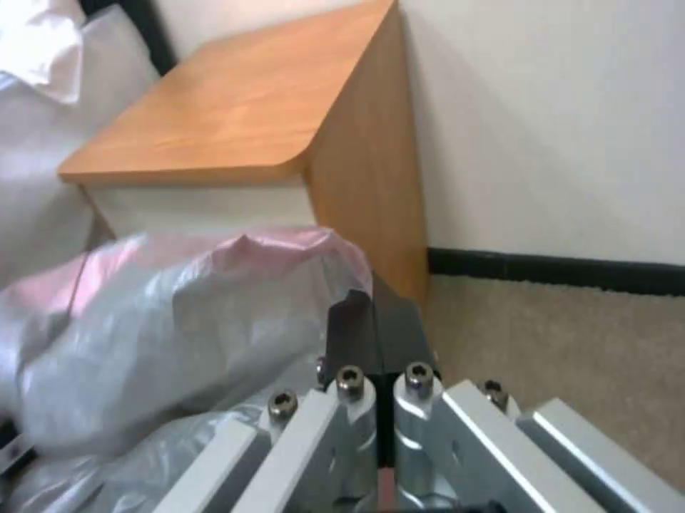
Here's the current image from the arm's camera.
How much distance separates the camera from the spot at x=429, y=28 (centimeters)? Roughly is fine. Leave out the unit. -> 52
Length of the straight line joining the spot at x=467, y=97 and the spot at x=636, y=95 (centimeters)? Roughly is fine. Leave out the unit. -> 23
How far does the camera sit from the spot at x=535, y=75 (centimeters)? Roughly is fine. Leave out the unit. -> 51
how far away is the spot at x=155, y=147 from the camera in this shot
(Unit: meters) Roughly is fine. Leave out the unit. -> 0.40
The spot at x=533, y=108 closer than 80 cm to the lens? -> Yes
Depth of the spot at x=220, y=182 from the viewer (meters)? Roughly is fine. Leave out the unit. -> 0.35
